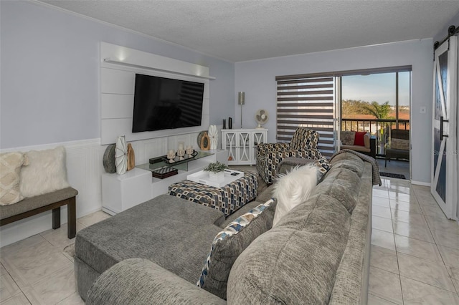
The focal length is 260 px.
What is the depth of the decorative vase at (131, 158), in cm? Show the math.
Endpoints: (130, 142), (130, 170)
Real size ~ 38.5 cm
Size in the image = 170 - 142 = 28 px
Distance = focal length * real size / size in the image = 260 * 38.5 / 28 = 357.5 cm
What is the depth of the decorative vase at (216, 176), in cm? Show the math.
Endpoints: (208, 176), (224, 176)
Real size ~ 18.5 cm
Size in the image = 224 - 208 = 16 px
Distance = focal length * real size / size in the image = 260 * 18.5 / 16 = 300.6 cm
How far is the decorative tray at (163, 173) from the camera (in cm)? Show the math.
Endpoints: (152, 176), (177, 168)
Real size ~ 37.1 cm
Size in the image = sqrt((177 - 152)**2 + (176 - 168)**2) = 26 px
Distance = focal length * real size / size in the image = 260 * 37.1 / 26 = 371.0 cm
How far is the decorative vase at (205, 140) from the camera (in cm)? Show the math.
Endpoints: (204, 131), (204, 150)
Real size ~ 38.9 cm
Size in the image = 150 - 131 = 19 px
Distance = focal length * real size / size in the image = 260 * 38.9 / 19 = 532.3 cm
